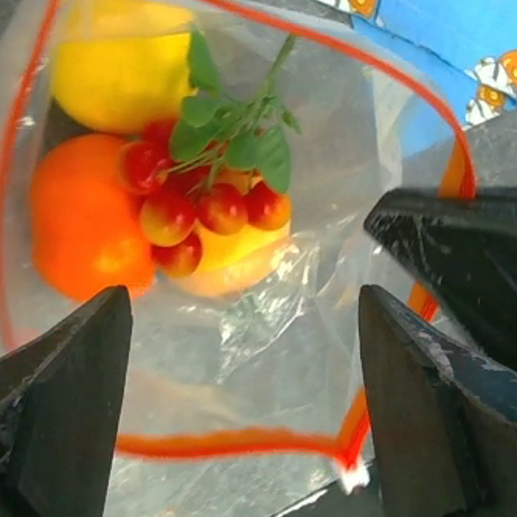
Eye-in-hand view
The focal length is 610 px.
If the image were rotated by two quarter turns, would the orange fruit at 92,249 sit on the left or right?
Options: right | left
right
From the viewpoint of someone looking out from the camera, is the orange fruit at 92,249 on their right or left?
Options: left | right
left
